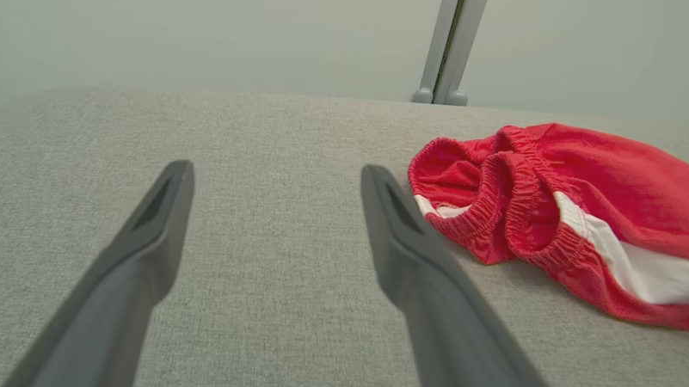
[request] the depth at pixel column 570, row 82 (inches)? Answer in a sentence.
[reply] Along the camera's viewing axis, pixel column 570, row 82 is 35.9 inches out.
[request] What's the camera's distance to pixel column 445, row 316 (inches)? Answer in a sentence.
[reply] From the viewpoint of this photo, pixel column 445, row 316 is 2.9 inches away.
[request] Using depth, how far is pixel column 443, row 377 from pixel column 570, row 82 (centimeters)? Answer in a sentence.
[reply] The straight-line distance between pixel column 443, row 377 and pixel column 570, row 82 is 98.2 centimeters.
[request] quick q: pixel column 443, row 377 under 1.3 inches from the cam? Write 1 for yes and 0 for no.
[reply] 0
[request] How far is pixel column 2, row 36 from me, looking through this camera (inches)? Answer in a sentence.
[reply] The distance between the lens and pixel column 2, row 36 is 26.6 inches.
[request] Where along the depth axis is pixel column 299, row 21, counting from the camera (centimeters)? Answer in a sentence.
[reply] Seen from the camera, pixel column 299, row 21 lies at a depth of 76.1 centimeters.
